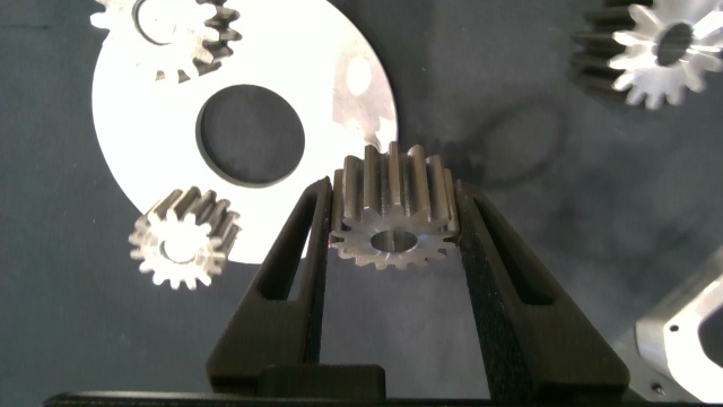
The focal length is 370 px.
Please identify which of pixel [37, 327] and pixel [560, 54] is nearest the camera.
Pixel [560, 54].

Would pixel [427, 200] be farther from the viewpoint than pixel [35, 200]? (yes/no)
No.

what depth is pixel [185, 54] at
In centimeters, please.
About 12.8 centimeters.

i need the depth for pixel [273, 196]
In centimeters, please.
About 18.5 centimeters.

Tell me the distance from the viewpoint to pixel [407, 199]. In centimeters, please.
About 11.0 centimeters.

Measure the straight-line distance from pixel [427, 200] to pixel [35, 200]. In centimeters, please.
About 20.1 centimeters.

